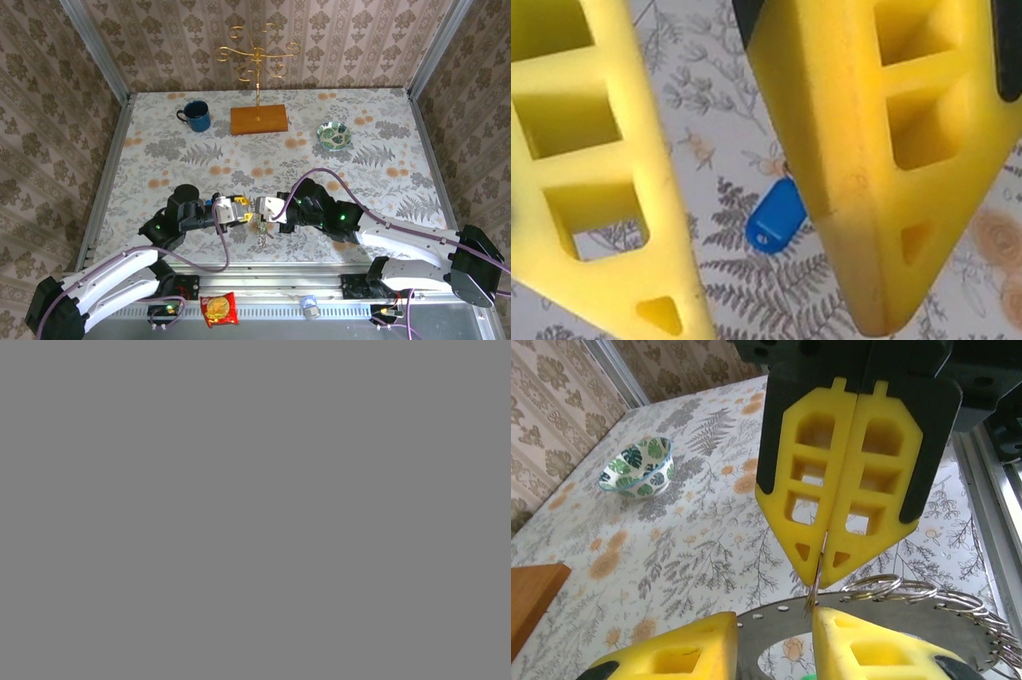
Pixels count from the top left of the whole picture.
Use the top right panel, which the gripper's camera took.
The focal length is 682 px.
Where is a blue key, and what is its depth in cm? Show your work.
Location: (775, 214)
Endpoints: (758, 201), (796, 231)
Size in pixels = √((796 − 758)² + (231 − 201)²) = 48 px
Physical size ≈ 2.3 cm
Distance from the camera = focal length × physical size / size in pixels = 682 × 2.3 / 48 = 32.7 cm
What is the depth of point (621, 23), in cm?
7.5
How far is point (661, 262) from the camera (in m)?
0.082
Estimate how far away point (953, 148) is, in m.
0.089
